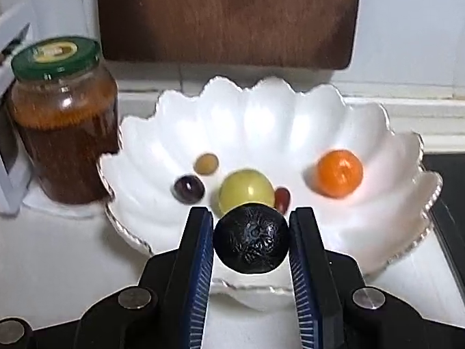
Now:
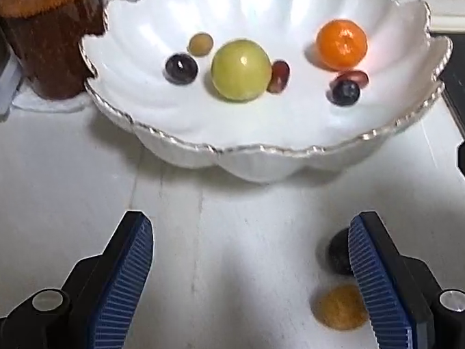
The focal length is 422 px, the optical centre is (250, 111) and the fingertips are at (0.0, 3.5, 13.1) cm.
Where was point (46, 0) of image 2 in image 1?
[65, 115]
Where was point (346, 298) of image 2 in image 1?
out of view
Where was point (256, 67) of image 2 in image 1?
[261, 195]
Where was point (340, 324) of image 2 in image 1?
out of view
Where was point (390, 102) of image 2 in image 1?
[381, 231]
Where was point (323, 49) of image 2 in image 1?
[322, 177]
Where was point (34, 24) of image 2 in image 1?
[52, 137]
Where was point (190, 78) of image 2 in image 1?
[196, 198]
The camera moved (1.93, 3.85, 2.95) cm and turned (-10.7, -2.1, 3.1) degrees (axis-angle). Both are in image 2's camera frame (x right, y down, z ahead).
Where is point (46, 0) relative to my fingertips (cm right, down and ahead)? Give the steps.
In image 1: (65, 115)
Lens distortion: too large to triangulate
Depth ≈ 29.9 cm
Right of the camera ≈ -16.2 cm
Down from the camera ≈ -8.9 cm
Offset = (right, down, depth) − fingertips = (-16.2, -8.9, 29.9) − (0.0, 3.5, 13.1) = (-16.2, -12.4, 16.8) cm
Between the fingers? no
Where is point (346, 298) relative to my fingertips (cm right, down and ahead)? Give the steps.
In image 1: out of view, so can't triangulate
Depth ≈ 19.9 cm
Right of the camera ≈ 5.0 cm
Down from the camera ≈ 9.7 cm
Offset = (right, down, depth) − fingertips = (5.0, 9.7, 19.9) − (0.0, 3.5, 13.1) = (5.0, 6.2, 6.8) cm
Between the fingers? no
